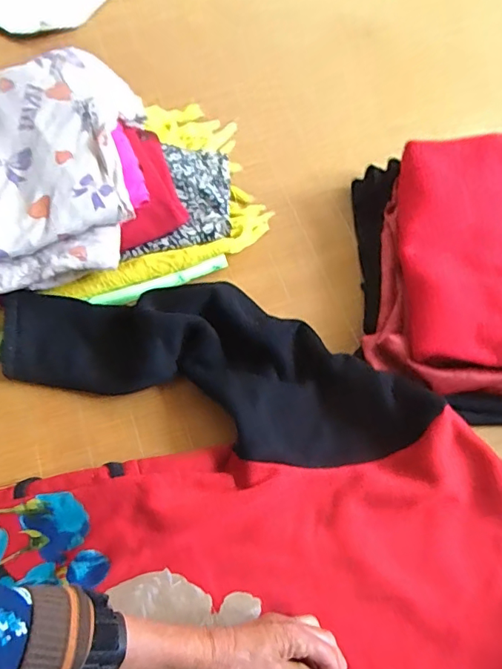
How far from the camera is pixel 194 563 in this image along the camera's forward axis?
41.7 cm

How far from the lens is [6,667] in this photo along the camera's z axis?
9.25 inches

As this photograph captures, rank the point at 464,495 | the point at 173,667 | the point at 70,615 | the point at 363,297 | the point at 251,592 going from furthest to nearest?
the point at 363,297
the point at 464,495
the point at 251,592
the point at 173,667
the point at 70,615

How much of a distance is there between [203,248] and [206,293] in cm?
9.9

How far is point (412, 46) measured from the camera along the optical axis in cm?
83.1

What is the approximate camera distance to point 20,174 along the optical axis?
0.539m

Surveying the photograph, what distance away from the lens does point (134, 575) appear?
41.0cm

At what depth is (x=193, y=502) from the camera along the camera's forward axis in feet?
1.433

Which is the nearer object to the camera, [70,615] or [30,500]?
[70,615]

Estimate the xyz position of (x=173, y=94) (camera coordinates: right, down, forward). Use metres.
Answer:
(-0.115, -0.318, 0.809)

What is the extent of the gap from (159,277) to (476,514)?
0.433 meters

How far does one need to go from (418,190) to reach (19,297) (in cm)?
45.4

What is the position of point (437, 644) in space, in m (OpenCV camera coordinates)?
(0.169, 0.280, 0.377)

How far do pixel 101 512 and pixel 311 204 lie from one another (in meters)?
0.482

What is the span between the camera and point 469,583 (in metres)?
0.411

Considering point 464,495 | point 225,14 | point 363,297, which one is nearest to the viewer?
point 464,495

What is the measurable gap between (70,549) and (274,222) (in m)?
0.477

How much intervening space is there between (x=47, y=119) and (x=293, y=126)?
0.352 m

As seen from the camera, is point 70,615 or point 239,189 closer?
point 70,615

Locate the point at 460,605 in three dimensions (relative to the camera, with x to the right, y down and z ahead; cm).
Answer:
(19.6, 25.4, 39.9)

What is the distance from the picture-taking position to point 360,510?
1.474 ft

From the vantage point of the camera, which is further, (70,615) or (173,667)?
(173,667)

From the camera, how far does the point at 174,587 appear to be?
40.6 cm
